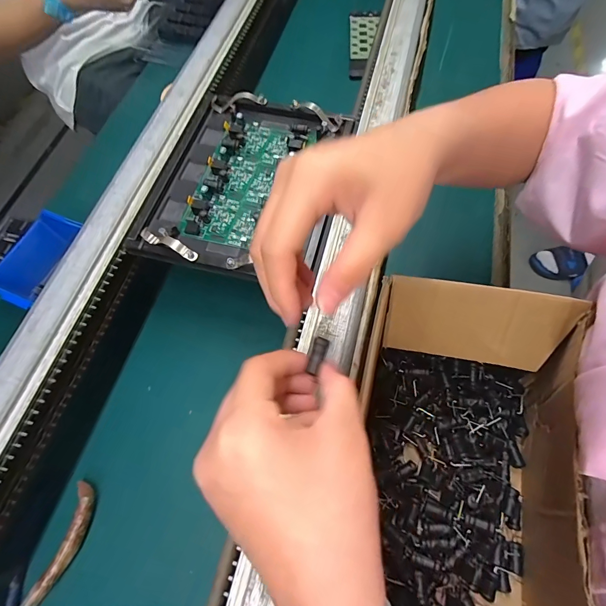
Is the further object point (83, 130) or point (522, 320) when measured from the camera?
point (83, 130)

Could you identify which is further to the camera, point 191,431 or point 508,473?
point 191,431

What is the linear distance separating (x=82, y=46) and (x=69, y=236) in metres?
0.488

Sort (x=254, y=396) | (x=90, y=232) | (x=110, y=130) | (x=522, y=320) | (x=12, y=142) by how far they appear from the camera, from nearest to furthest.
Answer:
(x=254, y=396) → (x=522, y=320) → (x=90, y=232) → (x=110, y=130) → (x=12, y=142)

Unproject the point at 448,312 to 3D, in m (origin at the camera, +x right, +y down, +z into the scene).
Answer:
(0.112, 0.007, 0.275)

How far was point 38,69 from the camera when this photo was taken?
742mm

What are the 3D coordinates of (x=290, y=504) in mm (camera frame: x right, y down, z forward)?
(-5, 77, 137)

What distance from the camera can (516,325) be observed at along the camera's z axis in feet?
0.876

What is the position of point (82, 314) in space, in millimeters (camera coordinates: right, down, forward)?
(-219, 11, 355)

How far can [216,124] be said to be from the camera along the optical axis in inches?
18.47

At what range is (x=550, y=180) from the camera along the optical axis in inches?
10.71

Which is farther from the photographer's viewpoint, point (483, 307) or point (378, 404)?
point (378, 404)

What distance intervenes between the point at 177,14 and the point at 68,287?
2.142 ft

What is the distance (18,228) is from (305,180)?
729 millimetres

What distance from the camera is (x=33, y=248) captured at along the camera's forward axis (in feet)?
1.579

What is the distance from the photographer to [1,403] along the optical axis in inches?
12.12

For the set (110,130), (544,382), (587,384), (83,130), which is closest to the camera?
(587,384)

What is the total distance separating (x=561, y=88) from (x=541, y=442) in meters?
0.267

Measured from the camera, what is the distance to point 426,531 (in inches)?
11.52

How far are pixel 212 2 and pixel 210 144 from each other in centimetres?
51.8

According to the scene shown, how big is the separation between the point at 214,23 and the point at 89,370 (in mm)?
513

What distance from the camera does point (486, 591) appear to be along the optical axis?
0.897 feet

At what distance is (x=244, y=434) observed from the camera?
0.145 meters
